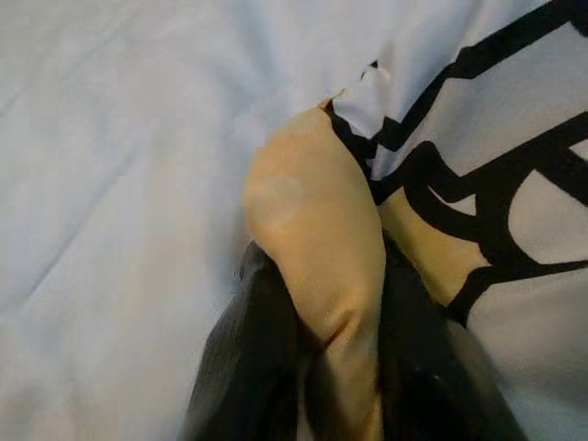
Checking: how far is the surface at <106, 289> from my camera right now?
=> The depth is 0.109 m.
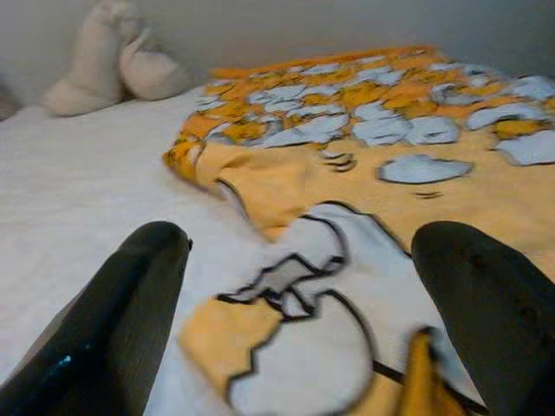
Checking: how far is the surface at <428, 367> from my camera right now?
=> The depth is 0.199 m.
